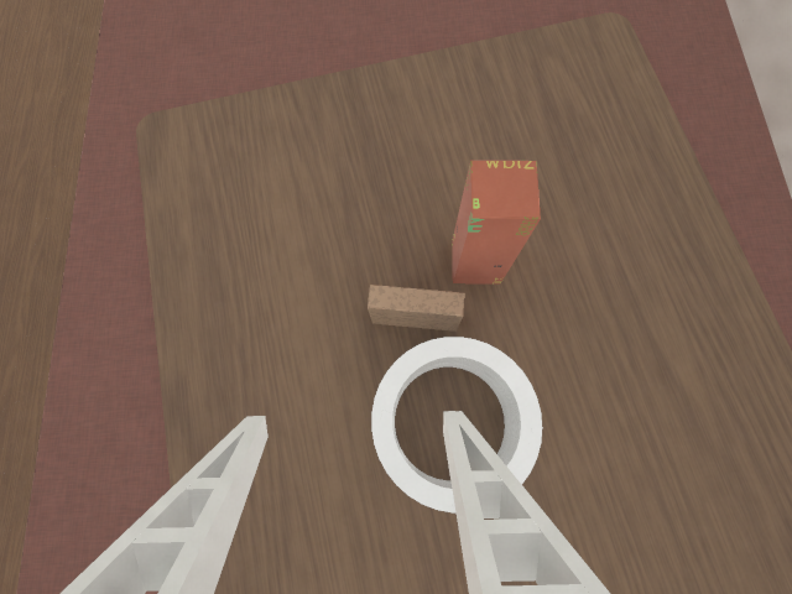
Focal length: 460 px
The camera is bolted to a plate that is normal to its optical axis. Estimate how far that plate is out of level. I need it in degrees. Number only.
16
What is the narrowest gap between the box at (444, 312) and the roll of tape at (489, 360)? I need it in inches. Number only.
0.5
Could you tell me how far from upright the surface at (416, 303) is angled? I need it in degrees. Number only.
89
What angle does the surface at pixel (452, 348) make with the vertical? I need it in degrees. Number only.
90
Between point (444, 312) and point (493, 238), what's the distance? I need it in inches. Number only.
2.3
